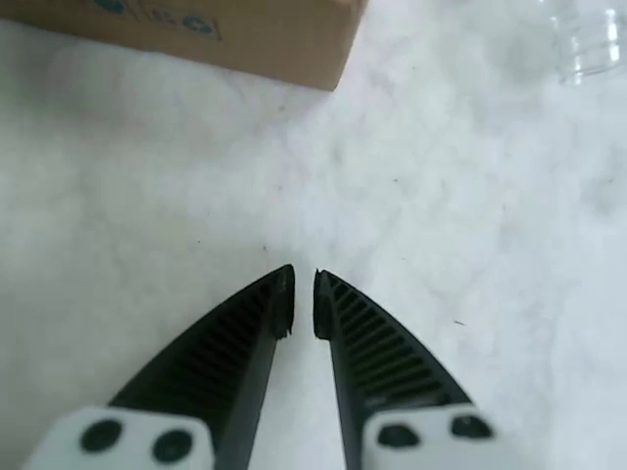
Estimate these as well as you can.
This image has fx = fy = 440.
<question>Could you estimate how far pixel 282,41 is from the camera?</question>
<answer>12.3 cm</answer>
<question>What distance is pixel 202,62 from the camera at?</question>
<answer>15.2 cm</answer>
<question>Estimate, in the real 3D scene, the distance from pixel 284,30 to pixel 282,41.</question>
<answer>0.6 cm</answer>
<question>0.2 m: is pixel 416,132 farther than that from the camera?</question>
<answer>Nope</answer>
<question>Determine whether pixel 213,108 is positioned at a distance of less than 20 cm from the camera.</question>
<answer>Yep</answer>
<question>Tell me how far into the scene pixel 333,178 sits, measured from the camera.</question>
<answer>15.4 cm</answer>
